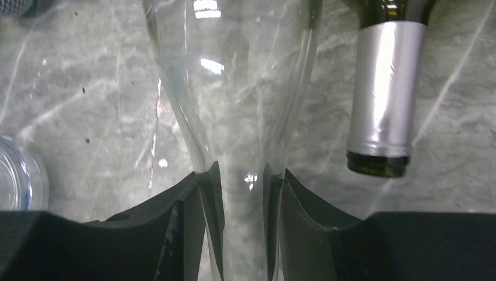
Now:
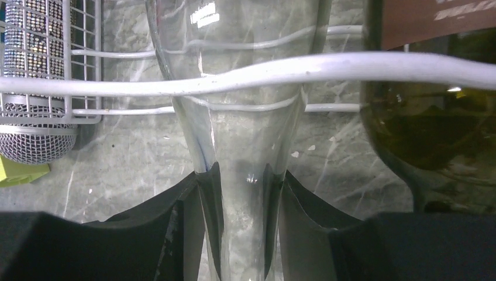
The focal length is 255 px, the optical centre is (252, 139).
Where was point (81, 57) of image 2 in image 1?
out of view
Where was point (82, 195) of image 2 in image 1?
[34, 67]
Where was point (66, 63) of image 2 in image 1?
out of view
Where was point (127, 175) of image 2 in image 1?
[89, 44]
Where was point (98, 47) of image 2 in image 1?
out of view
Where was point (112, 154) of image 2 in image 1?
[74, 22]
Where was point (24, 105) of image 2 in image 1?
out of view
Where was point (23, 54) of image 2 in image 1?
out of view
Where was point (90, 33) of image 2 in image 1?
out of view
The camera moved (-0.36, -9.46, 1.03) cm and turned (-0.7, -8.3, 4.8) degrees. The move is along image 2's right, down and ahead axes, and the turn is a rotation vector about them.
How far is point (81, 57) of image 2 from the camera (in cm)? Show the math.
Same point in image 1: out of view, so can't triangulate
Depth by eye ≈ 18.7 cm
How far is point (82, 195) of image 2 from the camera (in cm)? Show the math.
Same point in image 1: (34, 67)
Lens distortion: small
Without the rotation = (34, 67) rotated by (0.7, 8.3, -4.8) degrees = (86, 86)
Parallax in y = 86 − 195 = -109 px
Pixels from centre = 86 − 139 = -53 px
Depth = (focal length × move down − pixels from centre × move ahead) / parallax = (255 × (-9.46) − (-53) × 1.03) / (-109) = (-2412.3 − (-54.59)) / (-109) = -2357.71 / (-109) = 21.6 cm
